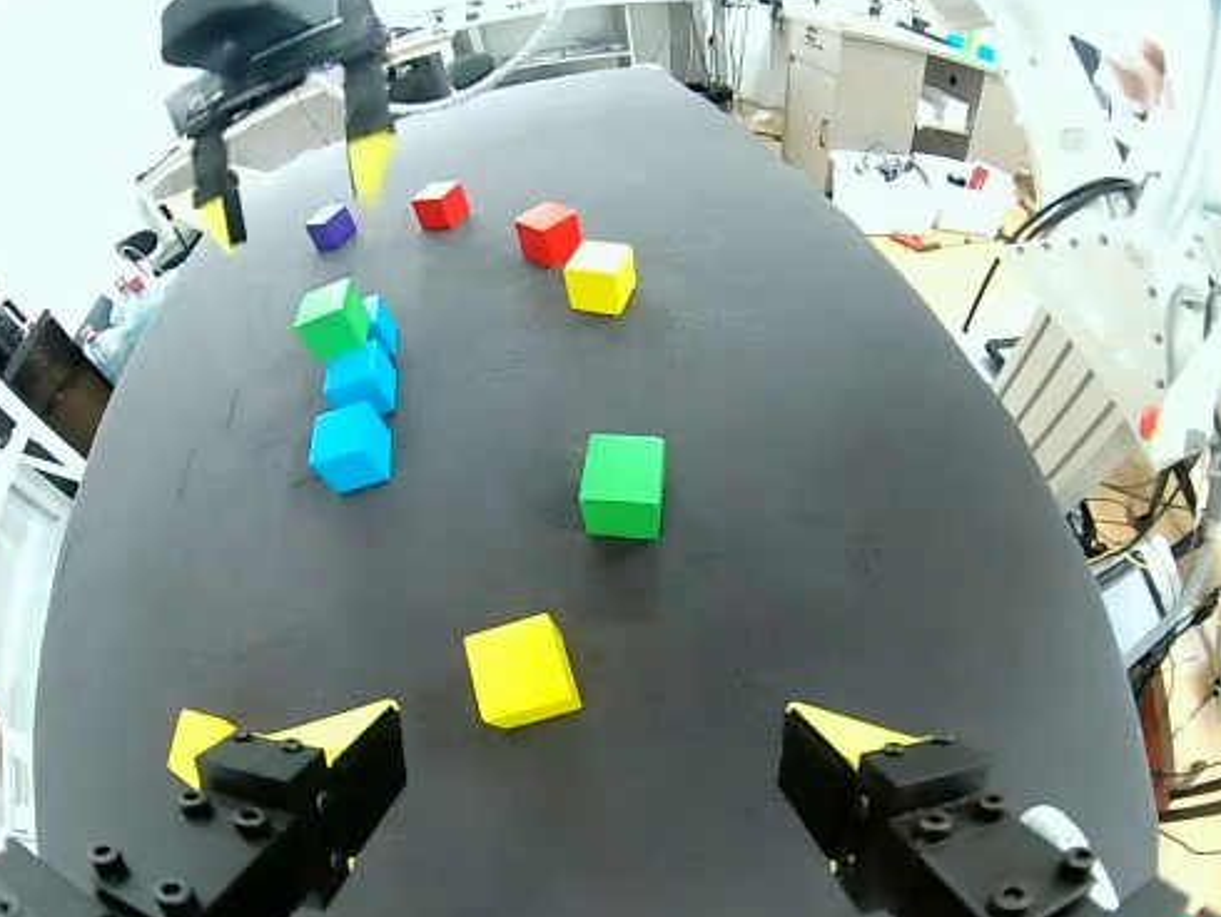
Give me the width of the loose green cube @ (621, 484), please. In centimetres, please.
3.1 cm
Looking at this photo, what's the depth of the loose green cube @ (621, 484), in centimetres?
19.3 cm
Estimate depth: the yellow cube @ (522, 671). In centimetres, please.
16.5 cm
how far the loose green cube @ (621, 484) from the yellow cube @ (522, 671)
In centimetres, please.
7.6 cm
